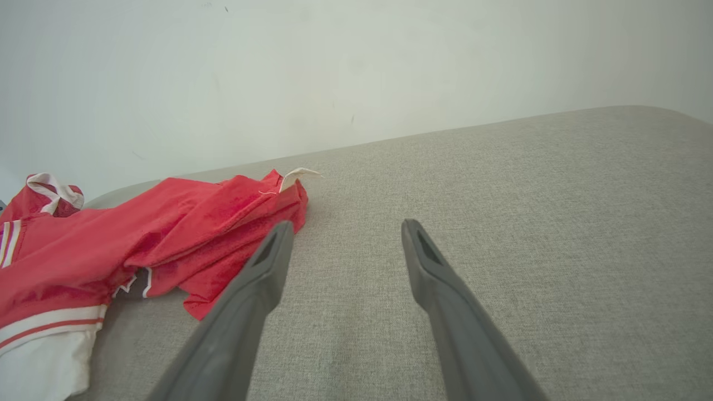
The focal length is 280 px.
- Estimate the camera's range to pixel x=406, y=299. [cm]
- Approximately 17.9 centimetres
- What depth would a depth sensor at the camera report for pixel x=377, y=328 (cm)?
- Approximately 17.0 centimetres
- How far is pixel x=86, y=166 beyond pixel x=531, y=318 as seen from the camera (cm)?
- Approximately 60.1 centimetres
